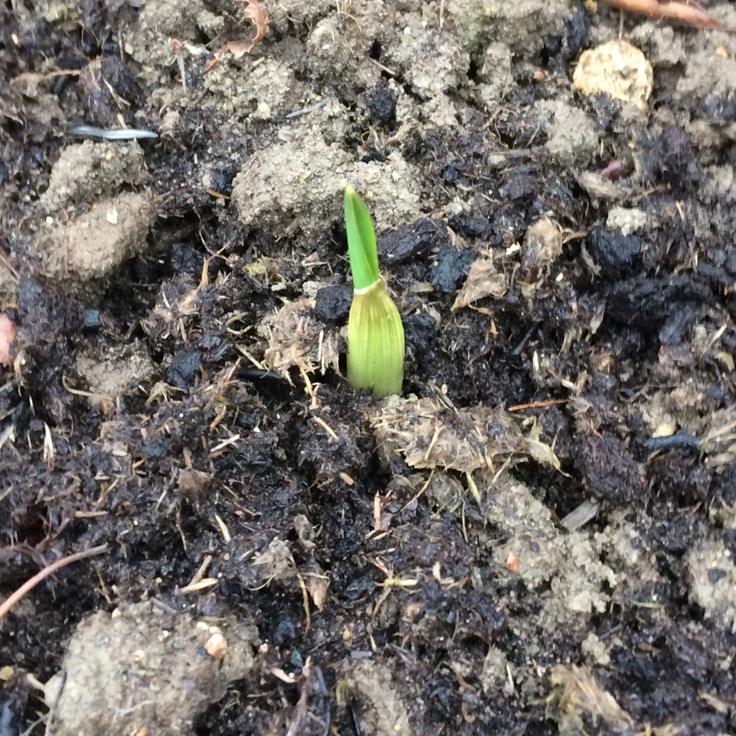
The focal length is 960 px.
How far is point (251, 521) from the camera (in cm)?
18.9
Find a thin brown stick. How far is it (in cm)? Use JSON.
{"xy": [538, 405], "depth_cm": 20.5}
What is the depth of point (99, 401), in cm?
20.0
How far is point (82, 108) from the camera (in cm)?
22.2
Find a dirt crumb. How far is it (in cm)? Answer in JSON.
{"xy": [319, 185], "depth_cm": 21.2}
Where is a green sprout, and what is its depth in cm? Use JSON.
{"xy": [370, 310], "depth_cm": 19.3}
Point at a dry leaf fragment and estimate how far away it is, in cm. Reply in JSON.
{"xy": [480, 284], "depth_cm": 20.7}
